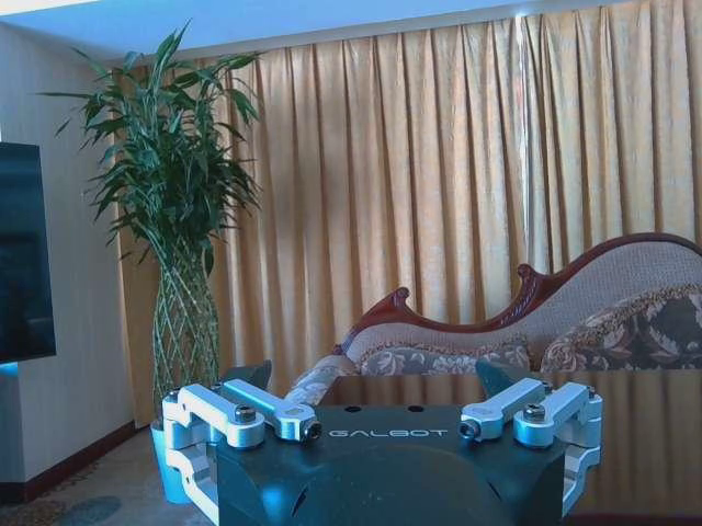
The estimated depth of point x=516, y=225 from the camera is 8.0 ft.
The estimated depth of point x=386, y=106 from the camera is 8.4 ft.
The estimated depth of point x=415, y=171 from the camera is 8.3 ft.
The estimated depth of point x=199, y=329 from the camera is 6.6 ft.
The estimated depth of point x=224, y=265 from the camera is 8.8 ft.
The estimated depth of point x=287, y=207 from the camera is 8.7 ft.
